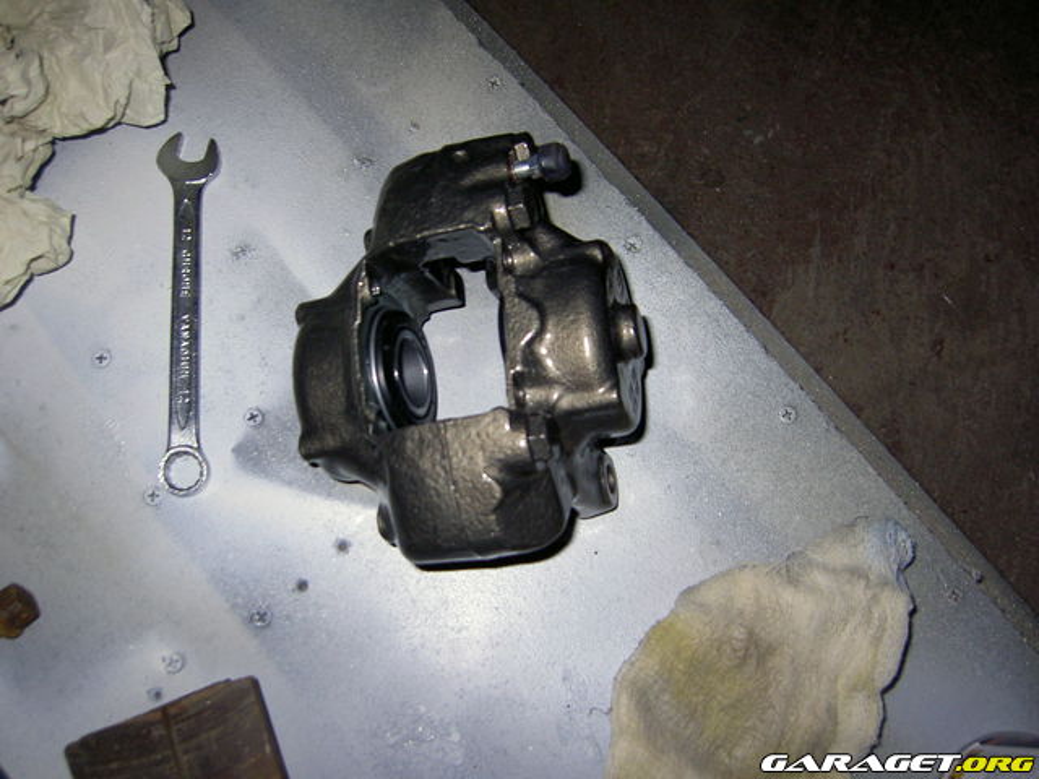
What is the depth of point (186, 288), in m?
0.435
